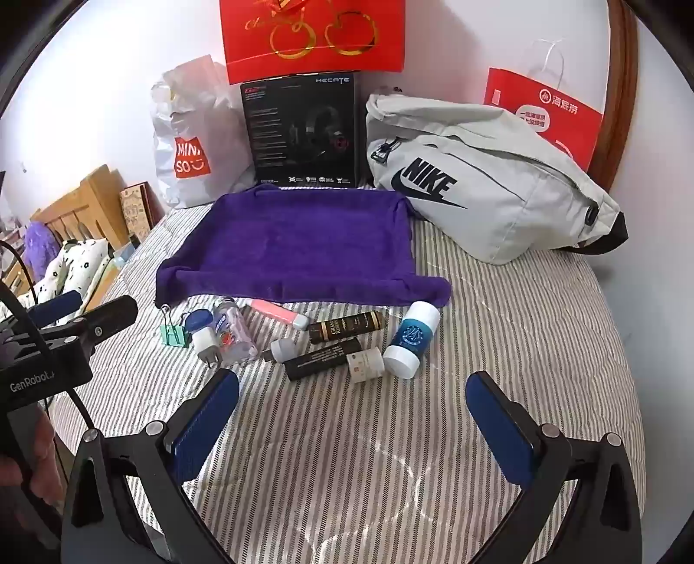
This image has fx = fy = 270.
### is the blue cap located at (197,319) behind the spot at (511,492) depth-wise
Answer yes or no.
Yes.

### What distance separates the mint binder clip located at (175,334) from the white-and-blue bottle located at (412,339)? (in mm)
274 millimetres.

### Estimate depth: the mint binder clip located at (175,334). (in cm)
27.1 centimetres.

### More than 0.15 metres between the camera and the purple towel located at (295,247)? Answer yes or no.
Yes.

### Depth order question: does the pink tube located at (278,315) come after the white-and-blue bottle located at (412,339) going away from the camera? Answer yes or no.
Yes.

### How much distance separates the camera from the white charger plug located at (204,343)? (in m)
0.253 metres.

